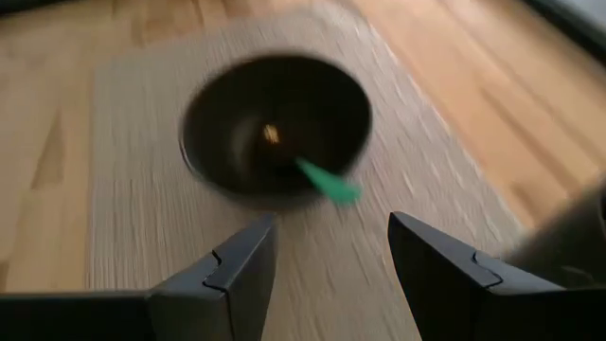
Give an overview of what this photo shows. A dark bowl sits on a greyish-brown mat on a wooden surface, with a green-handled object resting inside it. Two black gripper fingers reach in from the bottom edge, and part of another dark object shows at the right. The picture is rather blurry.
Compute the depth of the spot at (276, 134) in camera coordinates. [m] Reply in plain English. It's about 0.287 m away.
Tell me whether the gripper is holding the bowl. No, it isn't
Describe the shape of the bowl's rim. Round, seen as an oval
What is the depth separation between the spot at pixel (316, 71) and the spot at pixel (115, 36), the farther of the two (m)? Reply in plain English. Looks like 0.156 m.
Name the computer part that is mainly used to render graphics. The GPU (graphics card)
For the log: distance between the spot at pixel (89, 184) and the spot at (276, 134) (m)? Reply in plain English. I get 0.191 m.
